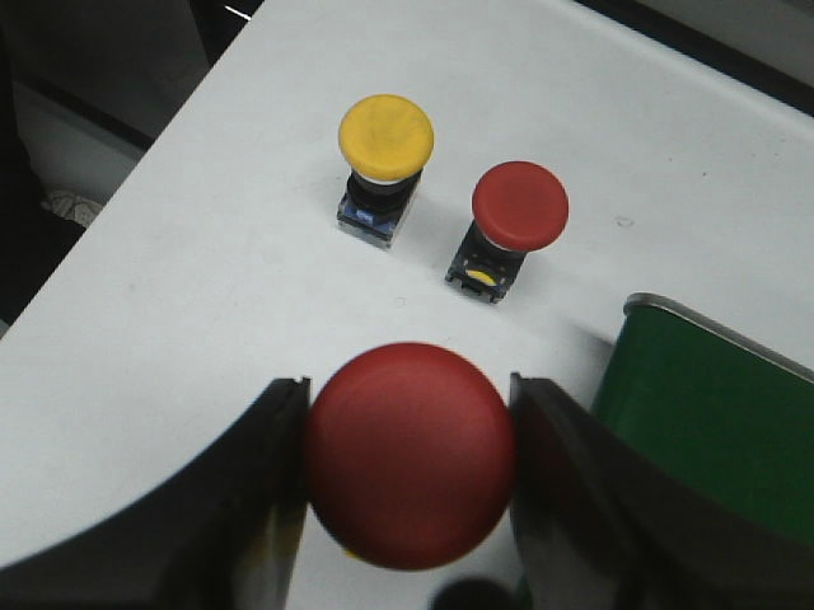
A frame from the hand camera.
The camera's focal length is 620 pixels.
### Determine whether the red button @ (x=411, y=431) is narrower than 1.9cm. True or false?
false

